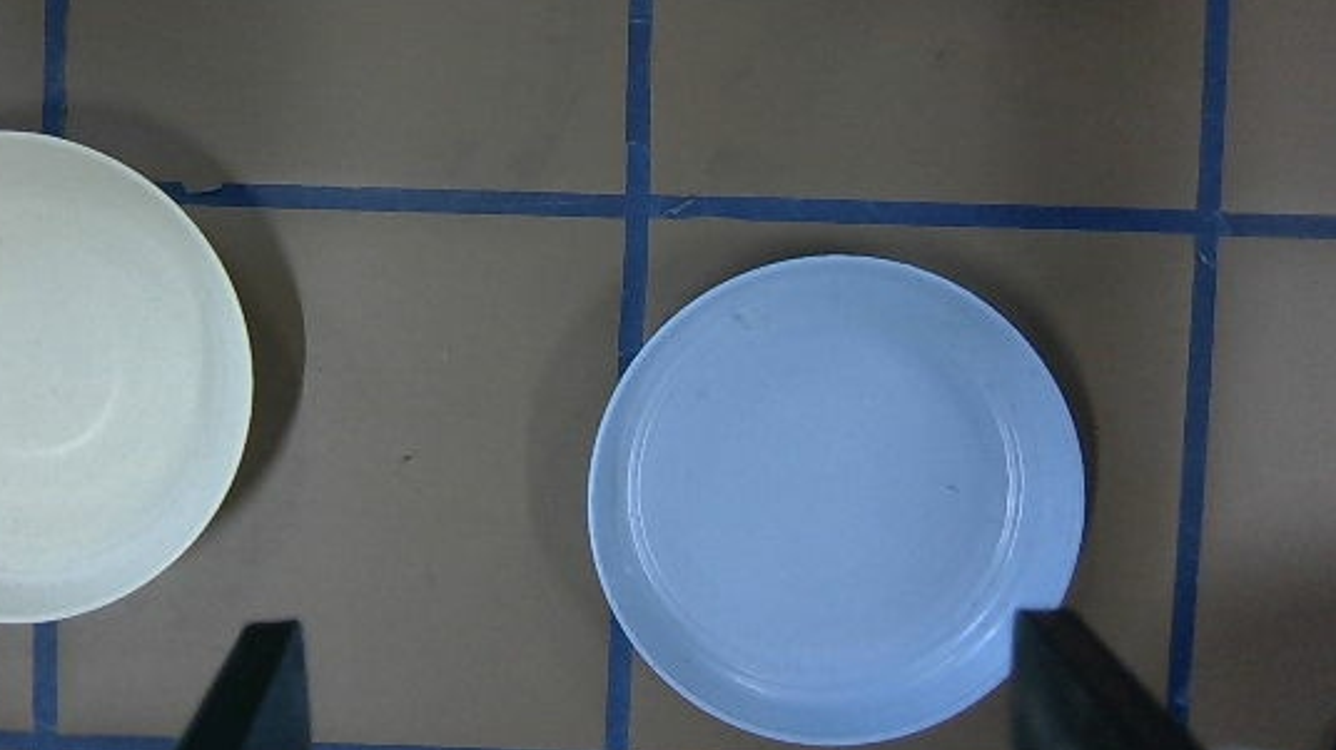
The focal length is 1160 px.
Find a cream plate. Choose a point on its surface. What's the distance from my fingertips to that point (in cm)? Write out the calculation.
Where the fingertips would meet: at (651, 641), depth ≈ 16.0 cm
Cream plate: at (6, 372), depth ≈ 49.1 cm
Forward = object depth − fingertip depth = 49.1 − 16.0 = 33.1 cm
Right of the fingertips ≈ -24.9 cm
Down from the fingertips ≈ 0.5 cm
Total distance = √(forward² + right² + down²) = √(33.1² + (-24.9)² + 0.5²) = 41.4 cm
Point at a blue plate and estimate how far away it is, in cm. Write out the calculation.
Pixel: (838, 502)
Edge pixels: (684, 699), (983, 301)
Size in pixels = √((983 − 684)² + (699 − 301)²) = 498 px
Physical size ≈ 20.4 cm
Depth = focal length × physical size ÷ size in pixels = 1160 × 20.4 ÷ 498 = 47.5 cm
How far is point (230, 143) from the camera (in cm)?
49.1
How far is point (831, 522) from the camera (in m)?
0.49
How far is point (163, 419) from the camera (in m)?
0.49
